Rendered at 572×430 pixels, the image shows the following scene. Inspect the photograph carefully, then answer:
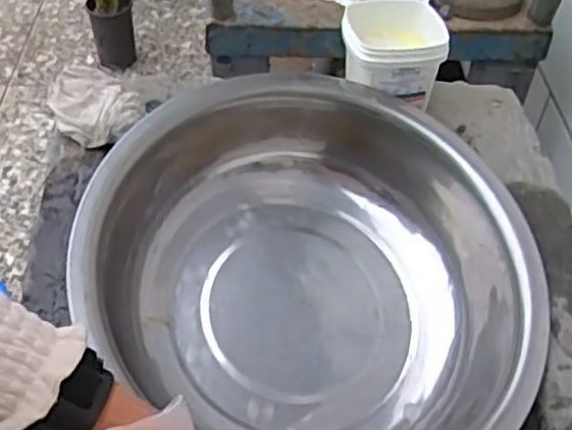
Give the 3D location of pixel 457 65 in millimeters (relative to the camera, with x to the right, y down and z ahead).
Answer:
(237, -206, 961)

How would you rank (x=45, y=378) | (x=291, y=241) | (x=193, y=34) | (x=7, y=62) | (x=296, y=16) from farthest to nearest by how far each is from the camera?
(x=193, y=34)
(x=7, y=62)
(x=296, y=16)
(x=291, y=241)
(x=45, y=378)

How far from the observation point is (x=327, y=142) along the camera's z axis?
0.699m

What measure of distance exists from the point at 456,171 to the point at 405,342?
16.8 centimetres

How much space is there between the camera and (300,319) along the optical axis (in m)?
0.672

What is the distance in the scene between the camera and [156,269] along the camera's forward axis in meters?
0.670

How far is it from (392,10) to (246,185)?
234mm

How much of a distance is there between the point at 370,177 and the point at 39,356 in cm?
41.6

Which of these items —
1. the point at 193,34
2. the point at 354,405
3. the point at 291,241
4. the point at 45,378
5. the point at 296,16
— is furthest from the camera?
the point at 193,34

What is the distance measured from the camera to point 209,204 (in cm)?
70.0

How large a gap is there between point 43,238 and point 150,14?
5.335ft

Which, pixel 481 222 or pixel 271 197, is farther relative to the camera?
pixel 271 197

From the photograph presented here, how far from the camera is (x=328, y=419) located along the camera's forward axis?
0.625m

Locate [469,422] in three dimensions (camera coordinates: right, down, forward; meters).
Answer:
(0.145, 0.162, 0.578)

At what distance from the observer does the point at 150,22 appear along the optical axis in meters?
2.082

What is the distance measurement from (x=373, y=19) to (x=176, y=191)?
26.7 centimetres

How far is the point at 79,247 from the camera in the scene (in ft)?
1.854

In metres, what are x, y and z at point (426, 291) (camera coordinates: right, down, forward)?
(0.138, 0.074, 0.704)

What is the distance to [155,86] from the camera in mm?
755

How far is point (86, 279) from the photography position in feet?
1.816

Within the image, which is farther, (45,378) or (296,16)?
(296,16)

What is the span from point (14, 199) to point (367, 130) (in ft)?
3.821

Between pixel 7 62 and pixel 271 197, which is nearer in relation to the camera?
pixel 271 197
